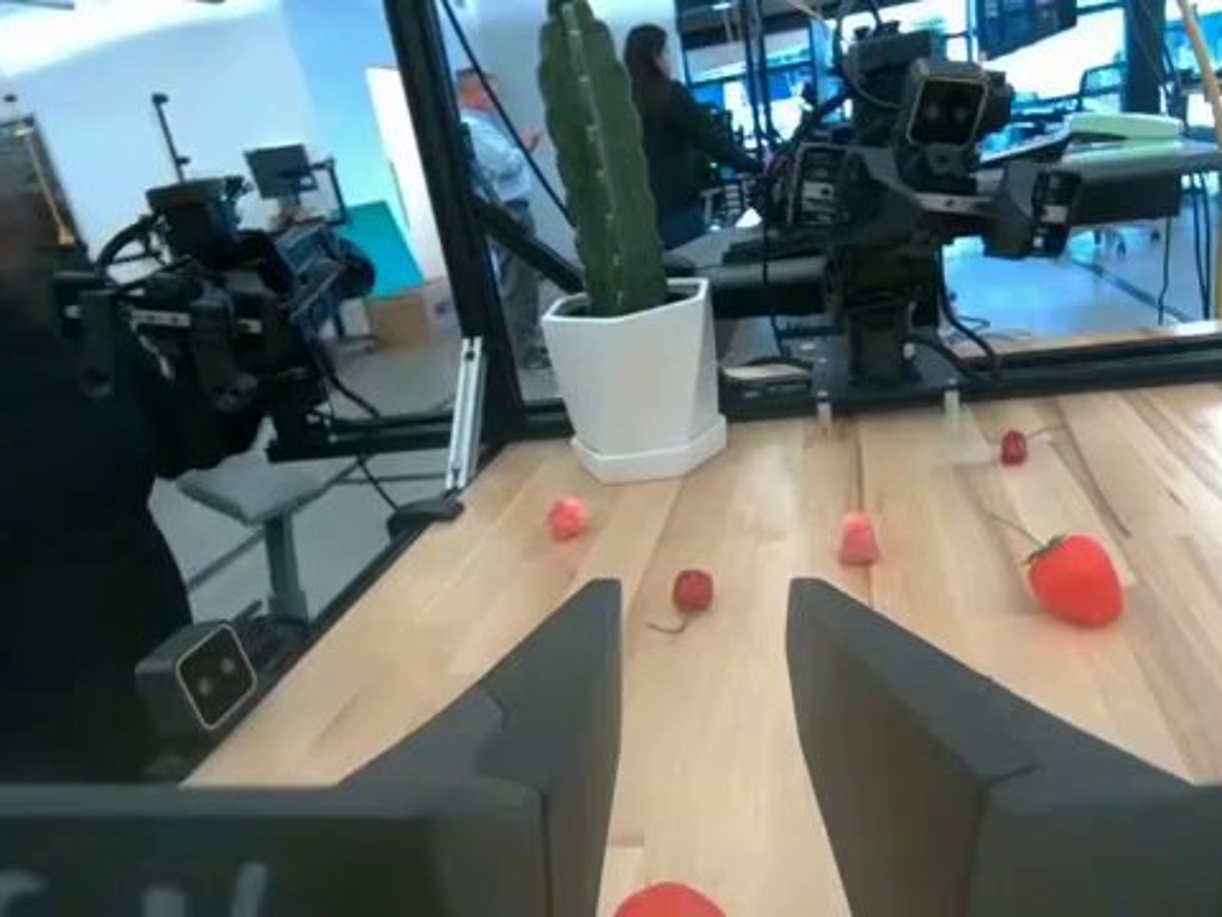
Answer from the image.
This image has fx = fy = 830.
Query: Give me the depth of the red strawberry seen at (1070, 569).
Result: That's 39.9cm.
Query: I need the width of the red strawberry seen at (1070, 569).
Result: Probably around 3.6cm.
